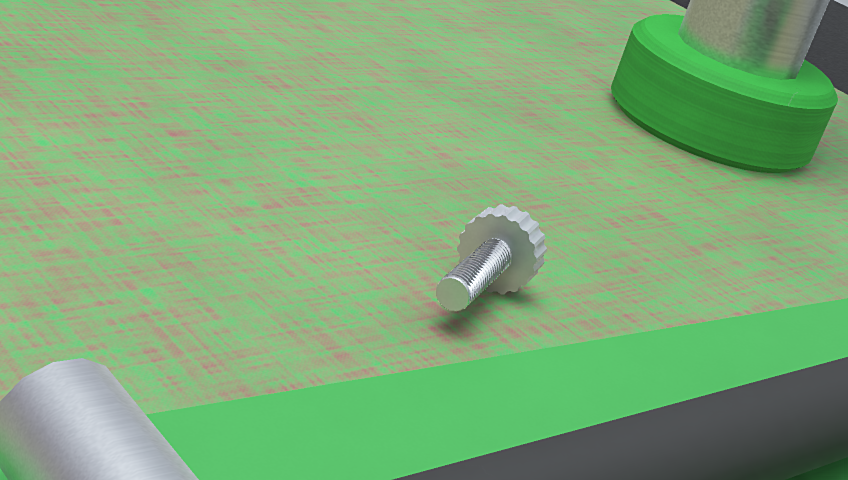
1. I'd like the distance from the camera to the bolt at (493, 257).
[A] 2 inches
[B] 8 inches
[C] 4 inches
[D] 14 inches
D
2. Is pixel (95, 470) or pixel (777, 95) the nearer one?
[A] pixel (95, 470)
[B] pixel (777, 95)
A
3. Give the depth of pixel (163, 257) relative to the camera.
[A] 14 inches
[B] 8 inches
A
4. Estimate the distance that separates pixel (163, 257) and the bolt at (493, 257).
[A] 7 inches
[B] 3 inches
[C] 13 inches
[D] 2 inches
B
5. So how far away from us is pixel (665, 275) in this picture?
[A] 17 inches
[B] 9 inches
A
